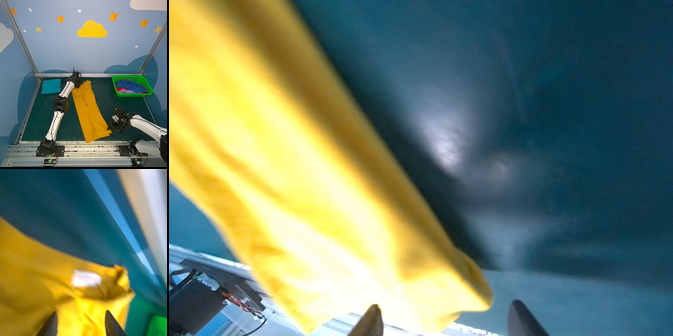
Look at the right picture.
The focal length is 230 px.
<question>How should I move — left/right, up/down — so the gripper aims at the shirt seen at column 273, row 157 (mm)?</question>
<answer>65 millimetres to the left and 58 millimetres up</answer>
<question>The shirt seen at column 273, row 157 — how far ahead of the fingertips along the approach axis (mm)?</question>
<answer>25 millimetres</answer>
